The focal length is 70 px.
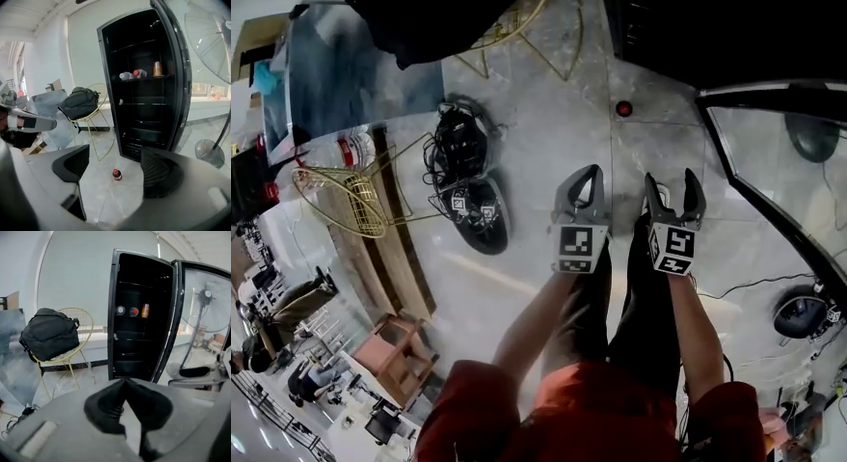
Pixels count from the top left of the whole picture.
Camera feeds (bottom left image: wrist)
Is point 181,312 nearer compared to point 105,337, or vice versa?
point 181,312

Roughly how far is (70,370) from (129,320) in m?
0.992

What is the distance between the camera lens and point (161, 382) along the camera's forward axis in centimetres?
79.5

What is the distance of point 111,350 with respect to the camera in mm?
447

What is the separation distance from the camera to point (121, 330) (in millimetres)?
692

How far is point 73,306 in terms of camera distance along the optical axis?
2.623ft

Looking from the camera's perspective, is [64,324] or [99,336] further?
[99,336]

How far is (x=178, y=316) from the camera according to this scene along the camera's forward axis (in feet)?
0.969

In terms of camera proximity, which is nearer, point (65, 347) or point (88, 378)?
point (65, 347)

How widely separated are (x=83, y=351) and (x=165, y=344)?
874mm

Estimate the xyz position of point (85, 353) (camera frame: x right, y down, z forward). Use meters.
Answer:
(-0.381, 0.088, 0.906)

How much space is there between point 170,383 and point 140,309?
0.680 meters

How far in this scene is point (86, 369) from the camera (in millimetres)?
980

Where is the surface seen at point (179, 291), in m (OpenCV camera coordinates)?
(0.342, -0.295, 0.246)

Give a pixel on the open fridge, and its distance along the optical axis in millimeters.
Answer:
(141, 316), 605 millimeters

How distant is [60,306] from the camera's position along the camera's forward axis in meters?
0.742

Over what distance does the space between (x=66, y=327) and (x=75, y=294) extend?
1.940 feet

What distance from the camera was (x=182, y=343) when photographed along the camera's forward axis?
5.653ft
